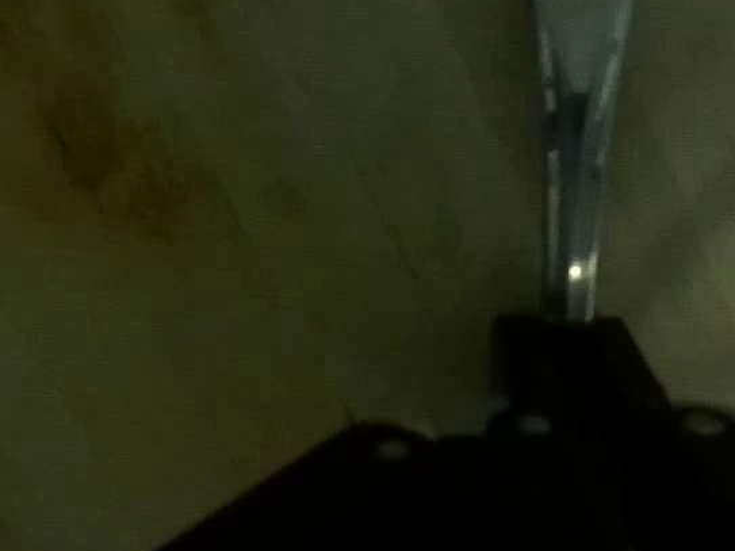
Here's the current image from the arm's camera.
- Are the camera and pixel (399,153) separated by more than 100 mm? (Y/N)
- Y.
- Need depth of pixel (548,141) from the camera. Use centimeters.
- ~16.4 cm.
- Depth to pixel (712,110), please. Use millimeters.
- ~161 mm.
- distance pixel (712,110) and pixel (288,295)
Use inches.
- ~3.1 in.
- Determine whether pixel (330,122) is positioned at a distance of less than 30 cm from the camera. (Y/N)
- Y.
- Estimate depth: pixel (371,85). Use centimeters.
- ~16.4 cm.
